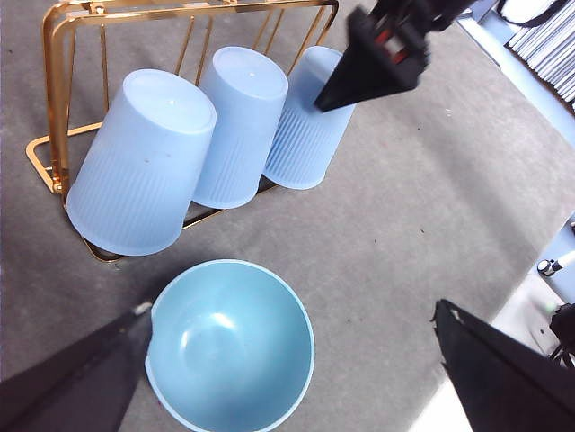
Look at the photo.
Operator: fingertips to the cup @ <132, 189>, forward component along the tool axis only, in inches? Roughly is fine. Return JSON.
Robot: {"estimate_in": 5}
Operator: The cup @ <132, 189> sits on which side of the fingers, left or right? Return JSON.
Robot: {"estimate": "left"}
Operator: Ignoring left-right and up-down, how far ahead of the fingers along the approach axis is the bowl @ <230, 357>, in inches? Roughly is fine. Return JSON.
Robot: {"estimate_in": 6}
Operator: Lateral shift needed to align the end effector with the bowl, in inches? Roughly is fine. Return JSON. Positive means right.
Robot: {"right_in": -2}
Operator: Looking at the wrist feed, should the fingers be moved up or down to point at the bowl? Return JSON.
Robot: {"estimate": "down"}
